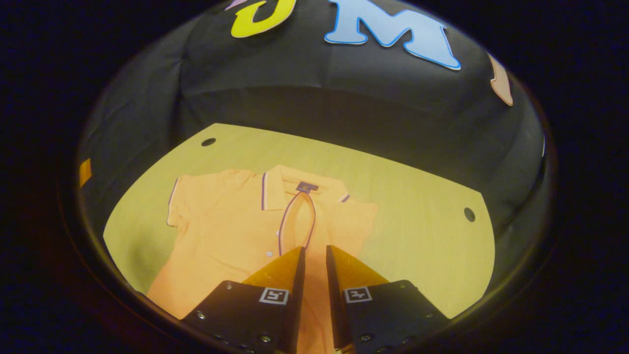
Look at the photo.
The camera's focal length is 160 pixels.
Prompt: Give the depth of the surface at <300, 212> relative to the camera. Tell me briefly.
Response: The surface at <300, 212> lies at roughly 25.7 cm from the camera.

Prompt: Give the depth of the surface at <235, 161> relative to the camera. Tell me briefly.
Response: The surface at <235, 161> lies at roughly 37.8 cm from the camera.

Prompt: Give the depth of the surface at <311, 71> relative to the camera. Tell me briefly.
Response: The surface at <311, 71> lies at roughly 31.0 cm from the camera.

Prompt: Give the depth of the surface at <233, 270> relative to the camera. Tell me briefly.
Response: The surface at <233, 270> lies at roughly 17.4 cm from the camera.

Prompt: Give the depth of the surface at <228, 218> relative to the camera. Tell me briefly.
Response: The surface at <228, 218> lies at roughly 24.4 cm from the camera.

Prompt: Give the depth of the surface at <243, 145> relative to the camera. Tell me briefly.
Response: The surface at <243, 145> lies at roughly 43.9 cm from the camera.

